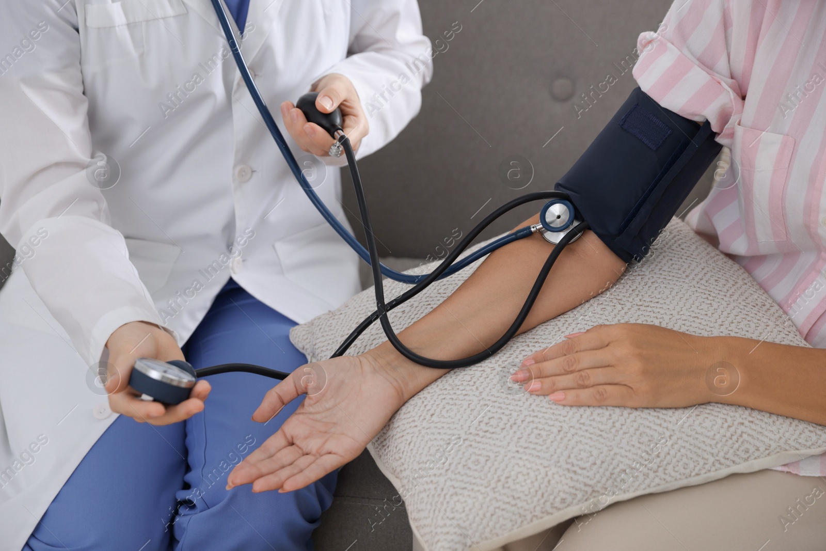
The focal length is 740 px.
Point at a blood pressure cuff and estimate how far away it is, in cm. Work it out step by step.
Position in the image: (638, 173)
Edge pixels: (597, 233), (679, 115)
Apparent size = sqrt((679 - 597)^2 + (233 - 115)^2) = 144 px
Real size ≈ 13.5 cm
Distance from the camera = focal length * real size / apparent size = 740 * 13.5 / 144 = 69.4 cm
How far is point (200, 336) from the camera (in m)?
0.845
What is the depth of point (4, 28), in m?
0.683
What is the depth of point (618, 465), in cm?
57.3
